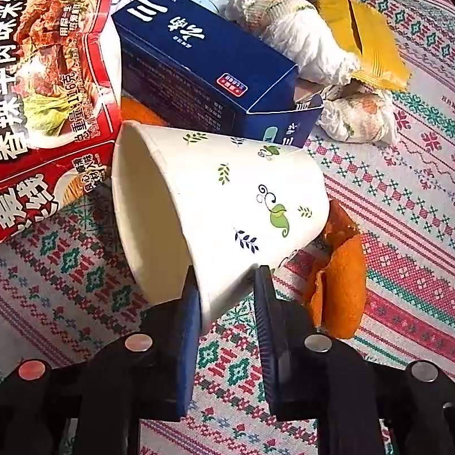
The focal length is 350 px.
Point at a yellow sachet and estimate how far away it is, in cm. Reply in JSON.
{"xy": [360, 37], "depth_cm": 19.8}
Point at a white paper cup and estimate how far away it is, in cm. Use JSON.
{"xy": [225, 212], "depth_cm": 11.5}
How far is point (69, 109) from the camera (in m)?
0.134
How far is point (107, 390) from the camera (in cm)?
6.0
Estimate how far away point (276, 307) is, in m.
0.093
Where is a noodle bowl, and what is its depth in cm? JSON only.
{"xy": [21, 105], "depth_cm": 12.2}
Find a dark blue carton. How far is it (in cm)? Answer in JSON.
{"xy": [202, 60], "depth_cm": 16.1}
